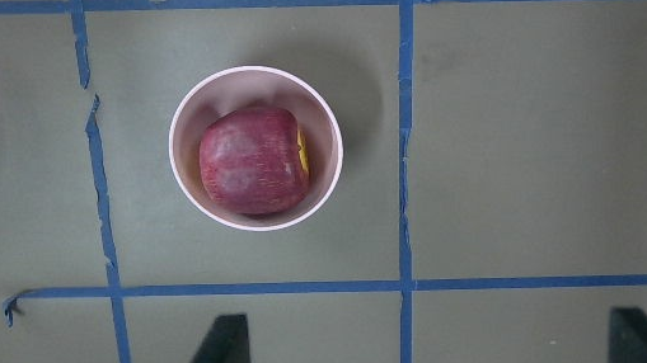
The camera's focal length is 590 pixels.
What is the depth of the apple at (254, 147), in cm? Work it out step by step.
True size ~ 7.3 cm
Edges: (254, 107), (254, 213)
Size in the image = 213 - 107 = 106 px
Depth = focal length * true size / size in the image = 590 * 7.3 / 106 = 40.6 cm
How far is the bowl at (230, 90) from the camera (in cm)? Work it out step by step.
True size ~ 12.0 cm
Edges: (169, 148), (342, 148)
Size in the image = 342 - 169 = 173 px
Depth = focal length * true size / size in the image = 590 * 12.0 / 173 = 40.9 cm
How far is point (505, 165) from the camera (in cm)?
46.6
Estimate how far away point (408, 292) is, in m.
0.493
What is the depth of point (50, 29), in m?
0.438
